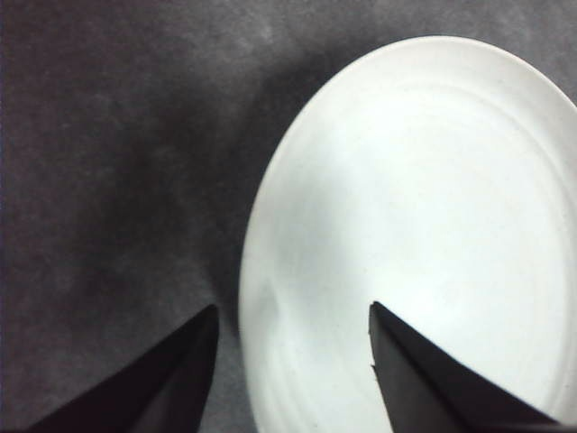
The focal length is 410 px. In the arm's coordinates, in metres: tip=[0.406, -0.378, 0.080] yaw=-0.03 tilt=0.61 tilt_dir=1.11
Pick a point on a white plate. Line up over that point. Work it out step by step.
White plate: at (417, 193)
Spot straight below the gripper: (274, 311)
Gap right in the picture ≈ 0.071 m
Gap up in the picture ≈ 0.053 m
Picture right, in the arm's axes = (cos(yaw), sin(yaw)) = (cos(-0.03), sin(-0.03)) = (1.000, -0.030)
Picture up, in the arm's axes = (-sin(yaw), cos(yaw)) = (0.030, 1.000)
Move = gap right × picture right + gap up × picture up = 0.071 × (1.000, -0.030) + 0.053 × (0.030, 1.000) = (0.073, 0.051) m
New position = tip + move = (0.406, -0.378) + (0.073, 0.051) = (0.479, -0.327) m
Distance to move = √(0.073² + 0.051²) = 0.089 m
Lined up to begin with (within 0.02 m)? 0.089 ≥ 0.02, so no
